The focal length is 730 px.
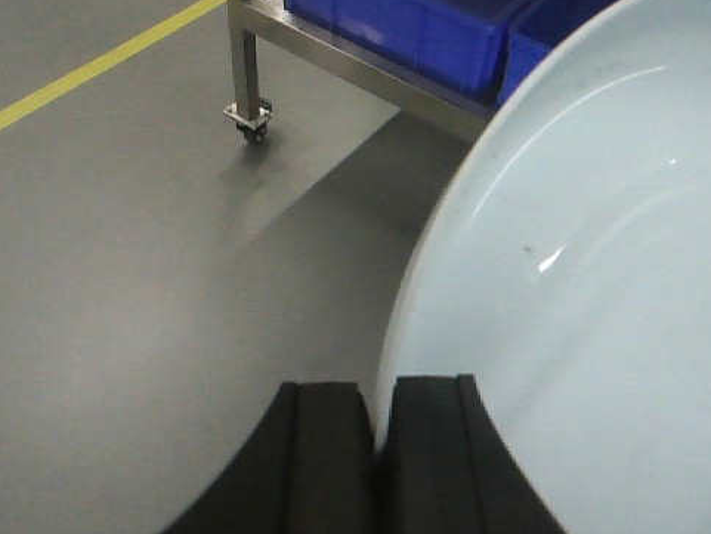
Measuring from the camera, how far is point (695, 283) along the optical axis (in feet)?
0.536

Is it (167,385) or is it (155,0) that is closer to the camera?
(167,385)

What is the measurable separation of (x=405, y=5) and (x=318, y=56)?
213mm

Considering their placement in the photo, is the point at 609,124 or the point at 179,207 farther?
the point at 179,207

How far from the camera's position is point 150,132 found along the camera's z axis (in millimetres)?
1690

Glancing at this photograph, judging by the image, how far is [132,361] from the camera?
4.226 ft

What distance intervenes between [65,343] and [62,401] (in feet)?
0.383

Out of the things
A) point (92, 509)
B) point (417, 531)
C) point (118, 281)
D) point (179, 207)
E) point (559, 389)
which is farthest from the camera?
point (179, 207)

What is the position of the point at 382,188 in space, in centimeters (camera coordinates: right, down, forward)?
(6.0, -17.5, 161.5)

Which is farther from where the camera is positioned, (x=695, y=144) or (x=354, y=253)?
(x=354, y=253)

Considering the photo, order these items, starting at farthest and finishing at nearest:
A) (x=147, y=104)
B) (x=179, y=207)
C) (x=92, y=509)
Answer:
(x=147, y=104), (x=179, y=207), (x=92, y=509)

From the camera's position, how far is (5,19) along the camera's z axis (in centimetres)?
196.6

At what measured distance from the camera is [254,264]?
1.452 meters

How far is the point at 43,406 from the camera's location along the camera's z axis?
1.219 m

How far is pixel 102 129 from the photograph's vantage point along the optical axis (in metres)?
1.690

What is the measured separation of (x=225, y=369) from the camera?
1.289 metres

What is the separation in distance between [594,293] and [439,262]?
4.1 centimetres

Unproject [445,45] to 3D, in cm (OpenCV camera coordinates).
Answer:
(14.9, -36.7, 119.1)

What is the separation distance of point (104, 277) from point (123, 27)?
896 mm

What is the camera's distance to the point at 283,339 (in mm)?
1337

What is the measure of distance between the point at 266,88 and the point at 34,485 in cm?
108.0

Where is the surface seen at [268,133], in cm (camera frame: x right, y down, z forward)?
(-20.6, -31.5, 171.3)

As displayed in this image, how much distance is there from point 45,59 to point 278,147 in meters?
0.680
